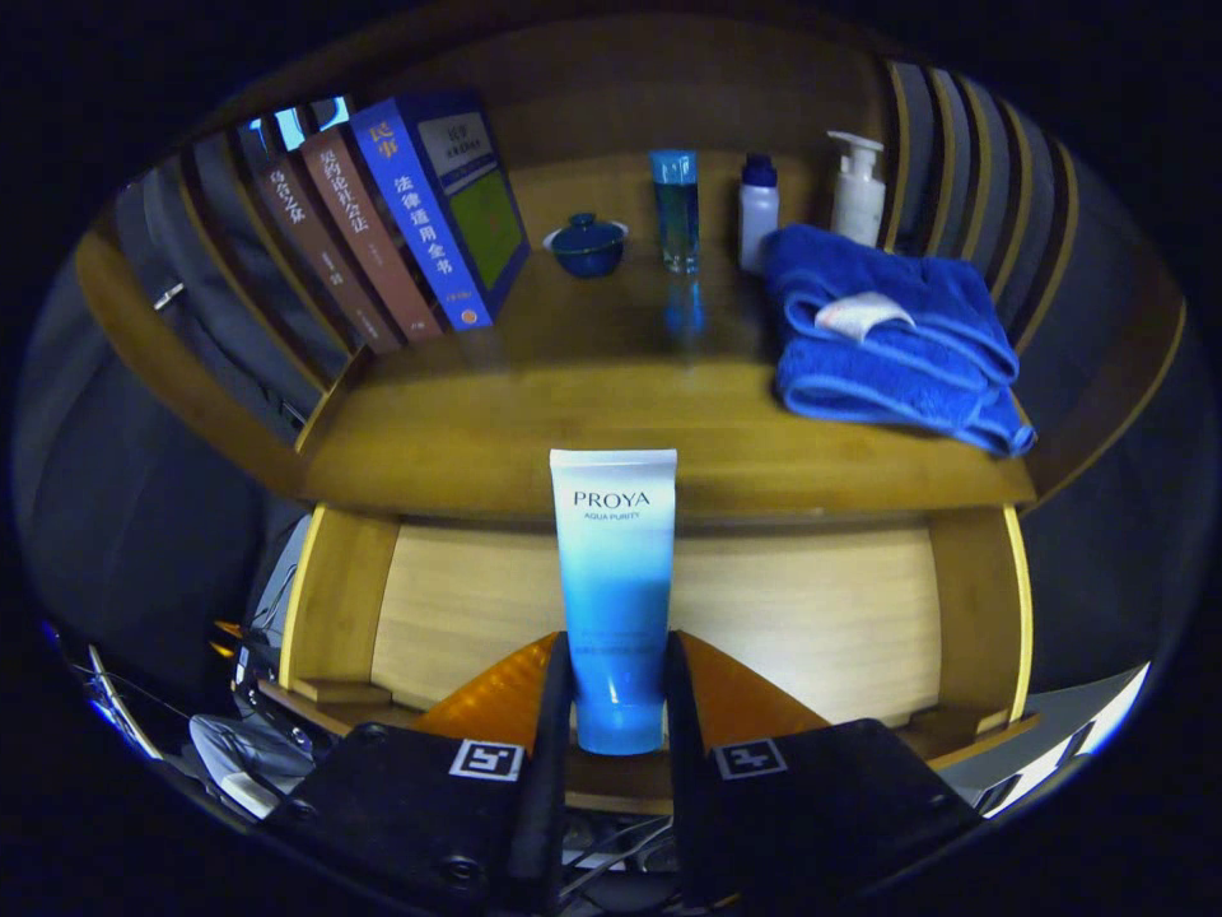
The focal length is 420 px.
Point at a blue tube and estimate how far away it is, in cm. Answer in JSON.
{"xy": [615, 485], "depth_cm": 11.4}
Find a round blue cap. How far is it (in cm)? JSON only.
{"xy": [620, 727], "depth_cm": 11.7}
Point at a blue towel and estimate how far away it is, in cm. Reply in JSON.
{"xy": [824, 269], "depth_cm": 20.0}
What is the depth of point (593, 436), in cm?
24.4
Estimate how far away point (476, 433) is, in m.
0.26
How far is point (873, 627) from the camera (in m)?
0.25
